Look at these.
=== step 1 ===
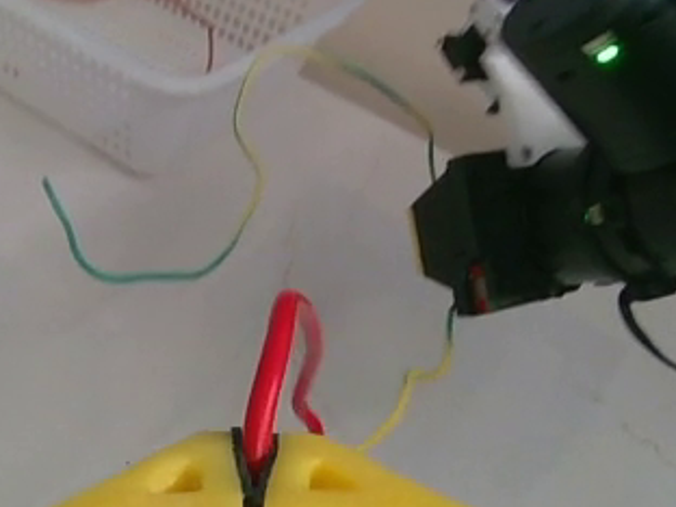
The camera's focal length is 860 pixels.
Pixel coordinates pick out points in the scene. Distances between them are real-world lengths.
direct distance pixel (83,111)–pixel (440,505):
0.53 m
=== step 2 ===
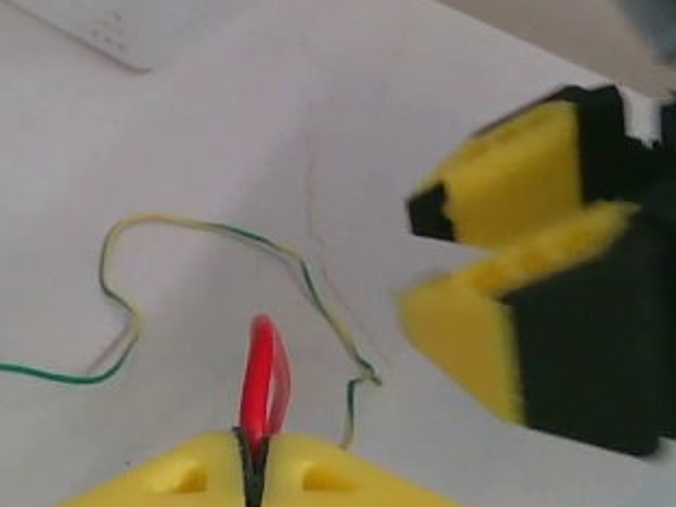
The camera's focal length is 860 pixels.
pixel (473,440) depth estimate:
0.40 m
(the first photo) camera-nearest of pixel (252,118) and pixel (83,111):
pixel (83,111)
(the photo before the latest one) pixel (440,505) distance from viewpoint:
0.08 m
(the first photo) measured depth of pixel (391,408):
0.50 m
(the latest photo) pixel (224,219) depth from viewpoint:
0.45 m
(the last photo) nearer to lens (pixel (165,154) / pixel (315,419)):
pixel (315,419)
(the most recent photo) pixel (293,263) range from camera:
0.44 m
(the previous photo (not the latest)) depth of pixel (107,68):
0.49 m
